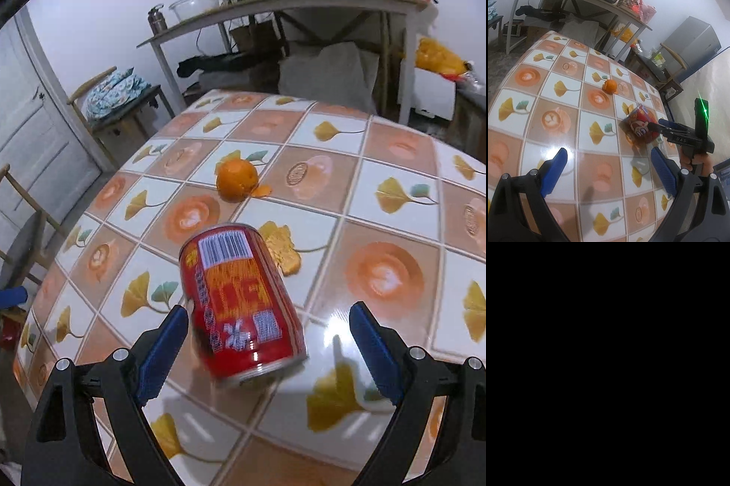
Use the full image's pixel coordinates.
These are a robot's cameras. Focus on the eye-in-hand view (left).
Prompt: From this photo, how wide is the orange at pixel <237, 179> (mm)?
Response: That'd be about 44 mm.

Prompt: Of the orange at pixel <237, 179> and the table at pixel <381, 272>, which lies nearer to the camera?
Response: The nearer one is the table.

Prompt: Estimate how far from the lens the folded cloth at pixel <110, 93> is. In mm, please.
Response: About 882 mm.

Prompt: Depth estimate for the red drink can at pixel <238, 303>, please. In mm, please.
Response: 111 mm from the camera.

